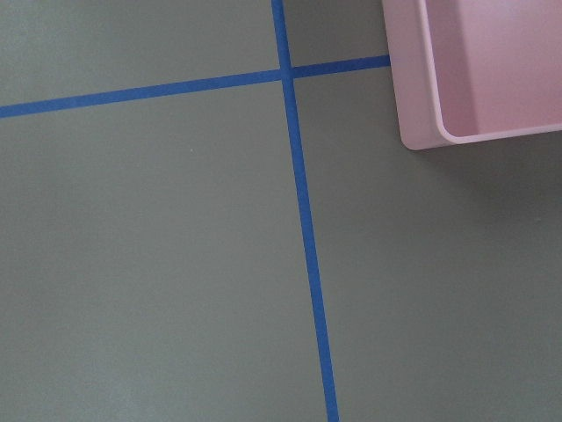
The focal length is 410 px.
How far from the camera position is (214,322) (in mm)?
360

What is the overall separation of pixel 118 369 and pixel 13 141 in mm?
220

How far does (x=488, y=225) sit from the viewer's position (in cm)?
36.3

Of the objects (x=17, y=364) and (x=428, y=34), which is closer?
(x=428, y=34)

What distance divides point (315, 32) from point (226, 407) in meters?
0.339

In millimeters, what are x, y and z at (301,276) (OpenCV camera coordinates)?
(18, 56, 360)

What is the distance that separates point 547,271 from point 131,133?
38.8 centimetres

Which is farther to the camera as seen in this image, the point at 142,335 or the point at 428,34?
the point at 142,335

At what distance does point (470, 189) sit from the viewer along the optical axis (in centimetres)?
36.2

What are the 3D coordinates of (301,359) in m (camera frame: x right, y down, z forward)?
(0.018, 0.129, 0.361)

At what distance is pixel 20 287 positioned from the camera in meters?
0.357

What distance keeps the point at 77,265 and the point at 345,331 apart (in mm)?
242

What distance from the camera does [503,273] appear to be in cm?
36.3

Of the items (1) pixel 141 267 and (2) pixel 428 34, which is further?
(1) pixel 141 267

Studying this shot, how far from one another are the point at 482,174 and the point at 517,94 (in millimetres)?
77

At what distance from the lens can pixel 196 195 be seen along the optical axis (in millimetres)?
358

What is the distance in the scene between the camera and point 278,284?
0.360m

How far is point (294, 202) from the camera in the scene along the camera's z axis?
360mm

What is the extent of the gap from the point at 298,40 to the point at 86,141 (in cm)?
20.5

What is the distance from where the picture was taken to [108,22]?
355 millimetres

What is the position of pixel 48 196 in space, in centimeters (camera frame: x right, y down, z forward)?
(-20.3, -1.5, 35.6)
